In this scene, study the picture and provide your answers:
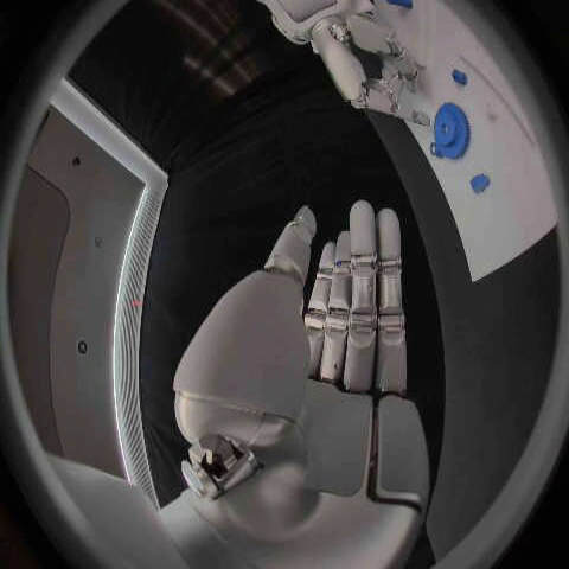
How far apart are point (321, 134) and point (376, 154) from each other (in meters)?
0.344

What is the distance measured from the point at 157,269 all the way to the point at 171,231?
0.277m

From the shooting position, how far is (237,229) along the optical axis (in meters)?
0.852

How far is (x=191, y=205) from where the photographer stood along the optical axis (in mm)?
1106

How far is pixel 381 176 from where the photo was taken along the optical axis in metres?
0.608

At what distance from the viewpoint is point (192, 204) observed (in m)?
1.103

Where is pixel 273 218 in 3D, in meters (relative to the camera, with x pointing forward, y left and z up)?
(0.779, 0.069, 0.261)

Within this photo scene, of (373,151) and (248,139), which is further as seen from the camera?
(248,139)

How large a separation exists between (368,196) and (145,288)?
5.567 feet

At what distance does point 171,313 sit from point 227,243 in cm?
53.6

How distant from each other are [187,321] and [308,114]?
1322 millimetres

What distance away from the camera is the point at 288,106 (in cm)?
99.7

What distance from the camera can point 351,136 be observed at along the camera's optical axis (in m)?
0.723

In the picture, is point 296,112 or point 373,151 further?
point 296,112

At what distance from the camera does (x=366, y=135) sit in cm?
68.8

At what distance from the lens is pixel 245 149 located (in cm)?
102.1

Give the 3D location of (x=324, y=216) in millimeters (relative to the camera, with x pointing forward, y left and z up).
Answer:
(676, -159, 238)

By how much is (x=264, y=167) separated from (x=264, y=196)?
19.2 cm

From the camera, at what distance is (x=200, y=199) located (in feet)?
3.514

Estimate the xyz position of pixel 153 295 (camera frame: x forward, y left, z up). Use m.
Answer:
(1.026, 1.043, -0.066)
